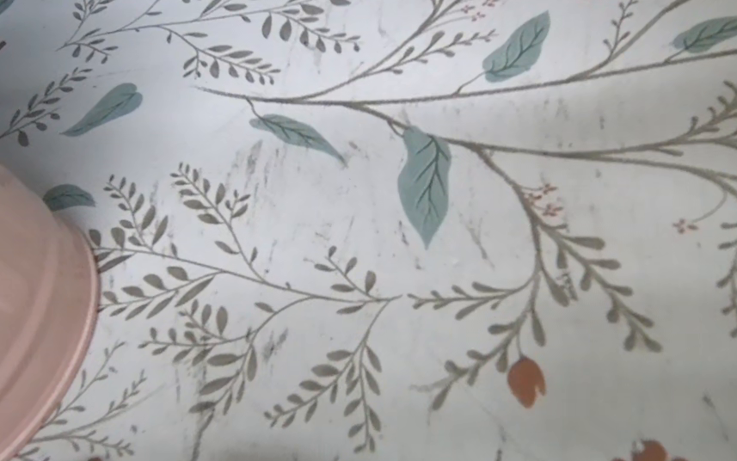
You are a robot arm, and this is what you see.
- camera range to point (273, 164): 0.18 m
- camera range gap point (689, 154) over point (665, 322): 0.02 m
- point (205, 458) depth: 0.13 m
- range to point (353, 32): 0.21 m
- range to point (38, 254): 0.15 m
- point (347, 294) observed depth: 0.15 m
